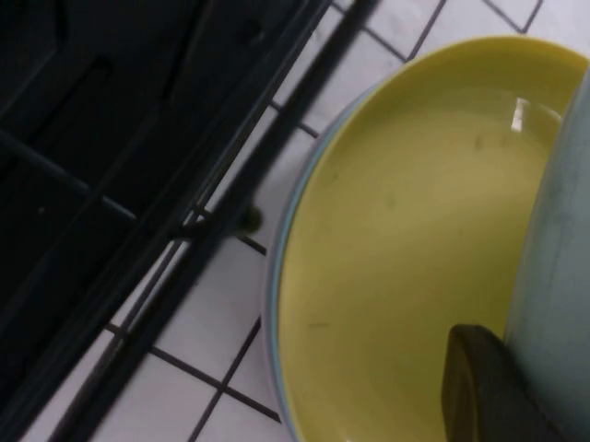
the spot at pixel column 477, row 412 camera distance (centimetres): 8
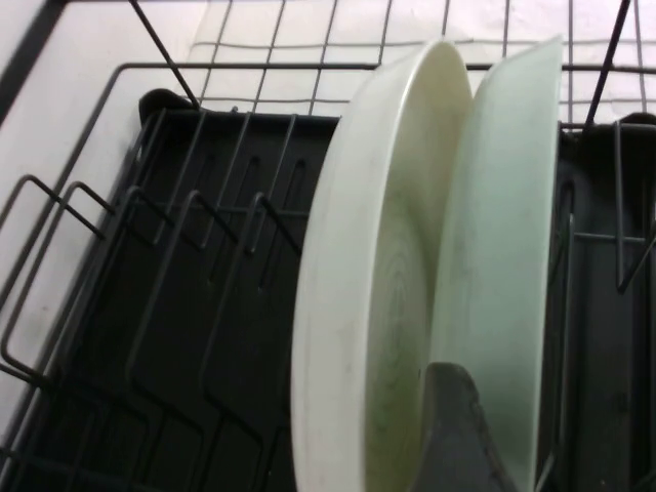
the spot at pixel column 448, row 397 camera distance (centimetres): 10
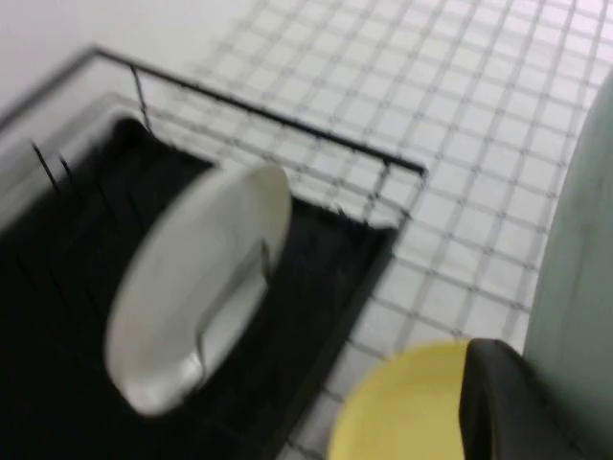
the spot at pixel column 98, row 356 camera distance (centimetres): 41
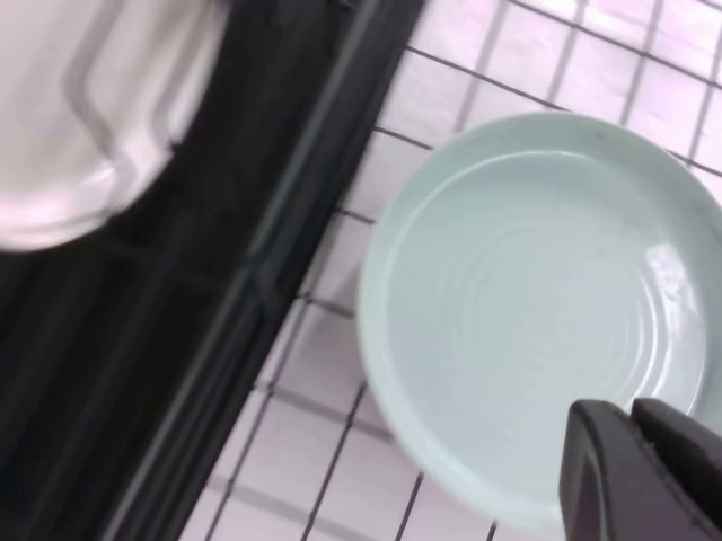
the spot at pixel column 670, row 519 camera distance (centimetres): 8
